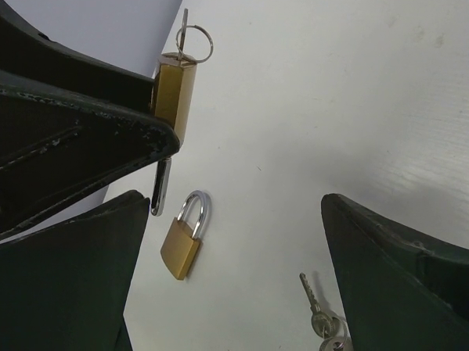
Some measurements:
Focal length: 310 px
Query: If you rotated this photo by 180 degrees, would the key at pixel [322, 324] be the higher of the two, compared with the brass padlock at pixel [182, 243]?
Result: yes
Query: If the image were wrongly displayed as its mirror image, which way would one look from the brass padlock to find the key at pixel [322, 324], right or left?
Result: left
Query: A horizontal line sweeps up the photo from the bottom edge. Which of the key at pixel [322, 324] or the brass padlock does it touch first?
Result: the key
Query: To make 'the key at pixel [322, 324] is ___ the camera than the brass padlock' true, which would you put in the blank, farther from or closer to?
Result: closer to
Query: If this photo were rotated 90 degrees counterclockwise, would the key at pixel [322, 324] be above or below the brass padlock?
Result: above
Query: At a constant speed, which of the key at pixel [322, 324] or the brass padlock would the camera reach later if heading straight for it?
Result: the brass padlock
